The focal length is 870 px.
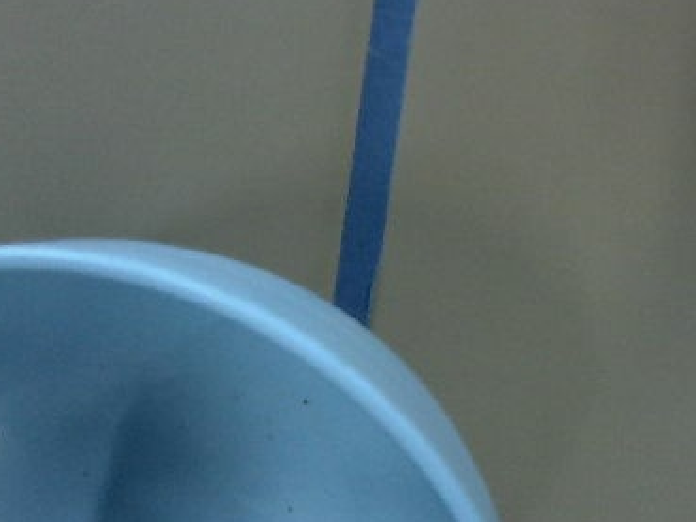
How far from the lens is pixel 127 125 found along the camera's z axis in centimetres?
20.9

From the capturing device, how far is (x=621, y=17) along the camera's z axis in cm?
21.0

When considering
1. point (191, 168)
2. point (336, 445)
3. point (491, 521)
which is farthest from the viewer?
point (191, 168)

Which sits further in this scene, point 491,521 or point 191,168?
point 191,168

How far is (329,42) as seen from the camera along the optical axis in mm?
209

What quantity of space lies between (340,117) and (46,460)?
0.326ft

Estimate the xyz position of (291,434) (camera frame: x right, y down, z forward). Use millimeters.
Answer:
(-12, 36, 183)

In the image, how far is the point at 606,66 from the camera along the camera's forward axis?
211 millimetres

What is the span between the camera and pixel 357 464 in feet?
0.585

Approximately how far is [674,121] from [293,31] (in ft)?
0.314

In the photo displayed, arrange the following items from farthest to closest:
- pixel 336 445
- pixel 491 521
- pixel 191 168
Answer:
pixel 191 168, pixel 336 445, pixel 491 521

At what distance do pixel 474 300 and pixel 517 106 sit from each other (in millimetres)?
49

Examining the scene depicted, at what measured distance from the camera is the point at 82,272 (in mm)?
145

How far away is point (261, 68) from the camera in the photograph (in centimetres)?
20.9

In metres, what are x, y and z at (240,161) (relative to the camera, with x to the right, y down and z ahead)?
(-0.025, -0.023, 0.210)

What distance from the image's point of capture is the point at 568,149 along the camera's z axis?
21.2 centimetres

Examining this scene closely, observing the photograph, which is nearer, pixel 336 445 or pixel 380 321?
pixel 336 445

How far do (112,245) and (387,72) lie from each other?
0.279 ft

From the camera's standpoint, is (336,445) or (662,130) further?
(662,130)

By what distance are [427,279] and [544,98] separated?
0.053 meters

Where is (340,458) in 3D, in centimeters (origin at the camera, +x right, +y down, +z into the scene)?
(-0.2, 4.1, 18.0)

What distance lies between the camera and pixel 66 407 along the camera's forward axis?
18.3 cm

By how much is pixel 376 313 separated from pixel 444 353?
0.064 ft
